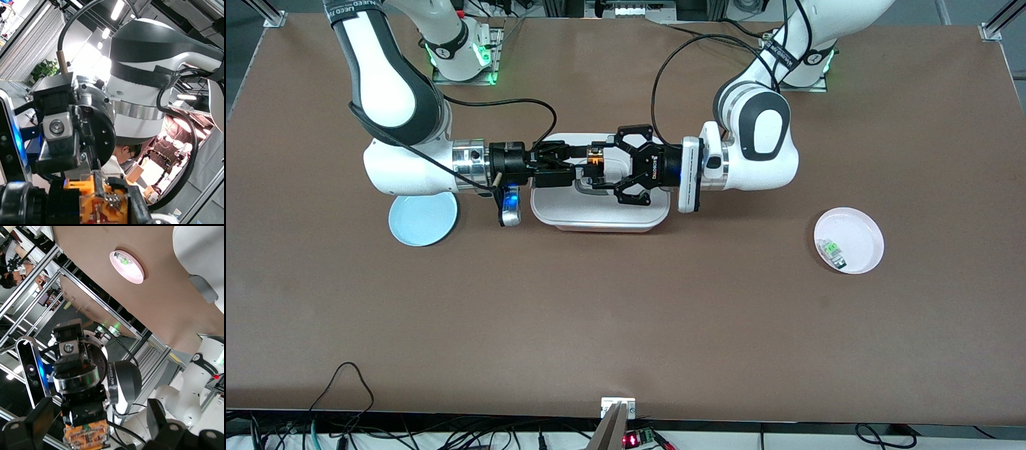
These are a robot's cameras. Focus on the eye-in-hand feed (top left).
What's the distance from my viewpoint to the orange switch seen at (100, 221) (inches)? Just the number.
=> 5.3
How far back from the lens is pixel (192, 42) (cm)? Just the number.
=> 39.2
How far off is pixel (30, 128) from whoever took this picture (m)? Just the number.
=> 0.211
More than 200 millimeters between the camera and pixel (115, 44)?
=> Yes.
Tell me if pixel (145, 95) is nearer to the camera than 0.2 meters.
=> No.
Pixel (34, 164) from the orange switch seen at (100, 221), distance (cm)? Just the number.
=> 8.6
